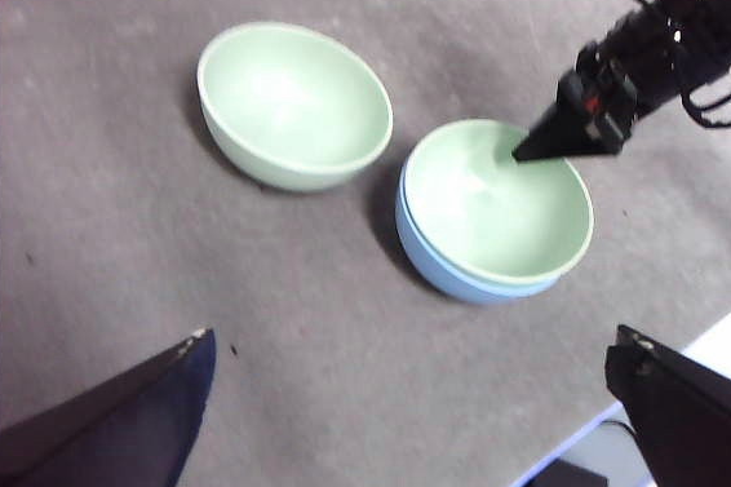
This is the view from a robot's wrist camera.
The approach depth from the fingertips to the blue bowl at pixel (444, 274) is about 9 in.
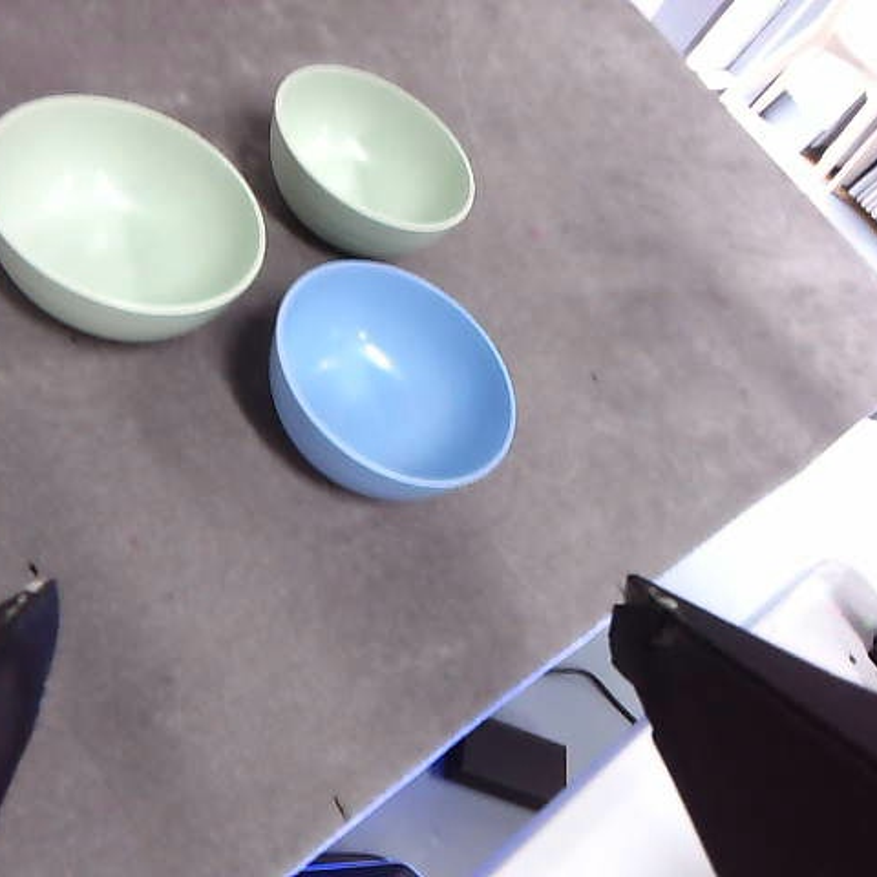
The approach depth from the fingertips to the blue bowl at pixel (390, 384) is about 14 in.
